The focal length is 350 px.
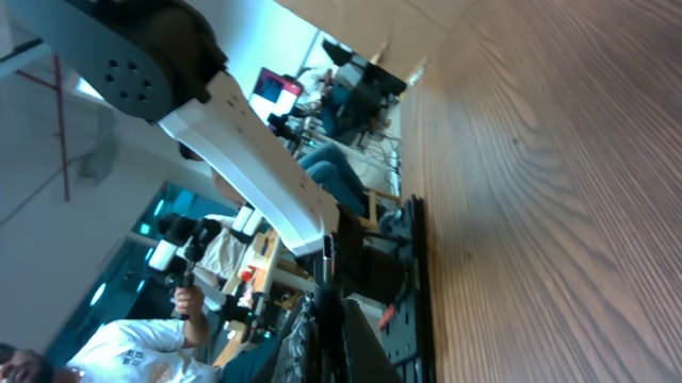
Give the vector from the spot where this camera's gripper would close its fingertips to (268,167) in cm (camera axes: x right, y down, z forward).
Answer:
(-6.4, -5.5, 22.4)

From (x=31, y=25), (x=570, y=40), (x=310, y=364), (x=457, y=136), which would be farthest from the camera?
(x=457, y=136)

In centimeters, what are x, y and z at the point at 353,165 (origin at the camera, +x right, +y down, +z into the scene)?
(12.9, -20.6, 293.2)

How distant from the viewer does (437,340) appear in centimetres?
37.7

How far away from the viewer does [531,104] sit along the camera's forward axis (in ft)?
1.337

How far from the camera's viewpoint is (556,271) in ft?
0.935

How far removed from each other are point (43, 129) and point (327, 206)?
16.078 ft

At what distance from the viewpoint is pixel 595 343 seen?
23.6 cm

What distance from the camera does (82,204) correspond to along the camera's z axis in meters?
4.129

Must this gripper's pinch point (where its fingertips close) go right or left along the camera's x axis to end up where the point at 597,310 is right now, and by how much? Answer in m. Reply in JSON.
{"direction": "right", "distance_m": 0.185}

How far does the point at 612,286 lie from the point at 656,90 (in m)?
0.164

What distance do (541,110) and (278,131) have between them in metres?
2.244

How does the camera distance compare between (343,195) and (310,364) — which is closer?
(310,364)

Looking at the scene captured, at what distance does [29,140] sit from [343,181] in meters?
3.908

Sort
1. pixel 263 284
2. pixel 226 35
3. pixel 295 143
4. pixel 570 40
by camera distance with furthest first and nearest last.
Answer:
pixel 226 35 → pixel 295 143 → pixel 263 284 → pixel 570 40

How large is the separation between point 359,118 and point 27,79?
3.675 m

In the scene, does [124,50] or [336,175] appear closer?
[124,50]

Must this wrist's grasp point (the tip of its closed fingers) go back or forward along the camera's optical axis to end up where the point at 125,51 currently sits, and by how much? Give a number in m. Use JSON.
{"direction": "forward", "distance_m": 0.138}

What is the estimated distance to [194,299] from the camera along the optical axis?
1229mm

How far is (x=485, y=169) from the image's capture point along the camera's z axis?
434 millimetres

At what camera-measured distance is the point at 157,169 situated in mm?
4567

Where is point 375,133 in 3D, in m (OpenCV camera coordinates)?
(0.372, -0.558, 3.428)

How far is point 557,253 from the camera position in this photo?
29.1 centimetres

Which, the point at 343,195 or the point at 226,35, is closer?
the point at 343,195

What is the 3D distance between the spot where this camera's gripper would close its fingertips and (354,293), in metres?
0.323

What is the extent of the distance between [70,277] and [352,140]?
3609mm

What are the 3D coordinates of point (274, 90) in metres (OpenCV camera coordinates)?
(-0.515, -0.801, 2.794)
